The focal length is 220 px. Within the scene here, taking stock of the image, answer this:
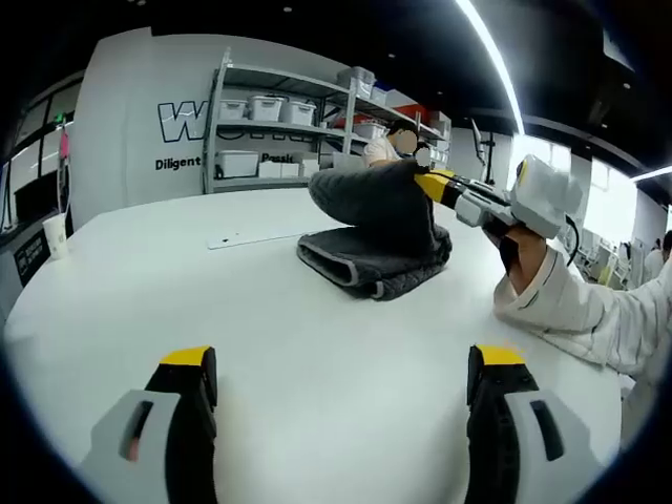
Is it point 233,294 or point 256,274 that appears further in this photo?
point 256,274

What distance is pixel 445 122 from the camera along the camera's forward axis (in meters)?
4.229

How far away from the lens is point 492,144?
157.1cm

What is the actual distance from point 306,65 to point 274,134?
1159 millimetres

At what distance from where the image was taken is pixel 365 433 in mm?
93

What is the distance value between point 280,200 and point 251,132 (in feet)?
6.950

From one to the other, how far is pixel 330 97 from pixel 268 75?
107.5 centimetres

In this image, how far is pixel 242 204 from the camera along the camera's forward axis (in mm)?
607

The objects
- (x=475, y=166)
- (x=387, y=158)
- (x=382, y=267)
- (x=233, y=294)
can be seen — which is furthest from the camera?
(x=475, y=166)

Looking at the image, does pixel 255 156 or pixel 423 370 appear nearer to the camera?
pixel 423 370

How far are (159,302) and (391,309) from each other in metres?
0.241

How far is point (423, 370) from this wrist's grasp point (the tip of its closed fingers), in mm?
77

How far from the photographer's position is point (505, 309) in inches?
7.57

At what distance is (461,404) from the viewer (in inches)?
4.18

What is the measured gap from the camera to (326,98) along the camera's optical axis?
2.494m

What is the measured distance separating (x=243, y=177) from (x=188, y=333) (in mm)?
2172

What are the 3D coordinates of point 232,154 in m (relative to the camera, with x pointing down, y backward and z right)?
(-0.947, -1.837, -1.051)

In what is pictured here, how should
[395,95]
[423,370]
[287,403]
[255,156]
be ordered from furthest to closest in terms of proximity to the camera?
[395,95] > [255,156] > [423,370] > [287,403]

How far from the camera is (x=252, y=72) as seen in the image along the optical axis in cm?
148.7

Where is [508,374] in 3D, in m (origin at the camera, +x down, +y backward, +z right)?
(0.054, -0.065, 0.075)

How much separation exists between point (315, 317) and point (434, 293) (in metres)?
0.147

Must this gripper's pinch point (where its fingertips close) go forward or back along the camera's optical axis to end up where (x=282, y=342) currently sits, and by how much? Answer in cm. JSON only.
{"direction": "forward", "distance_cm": 3.4}

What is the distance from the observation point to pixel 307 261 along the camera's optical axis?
290 millimetres

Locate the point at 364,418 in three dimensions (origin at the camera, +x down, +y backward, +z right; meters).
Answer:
(0.098, -0.103, 0.015)

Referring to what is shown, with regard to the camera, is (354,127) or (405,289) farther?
(354,127)

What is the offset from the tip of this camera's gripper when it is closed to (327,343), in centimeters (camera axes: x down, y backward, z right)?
(2.2, -3.9, -0.8)

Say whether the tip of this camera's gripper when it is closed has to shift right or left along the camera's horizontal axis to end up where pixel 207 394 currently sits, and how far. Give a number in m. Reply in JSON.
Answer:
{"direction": "left", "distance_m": 0.059}
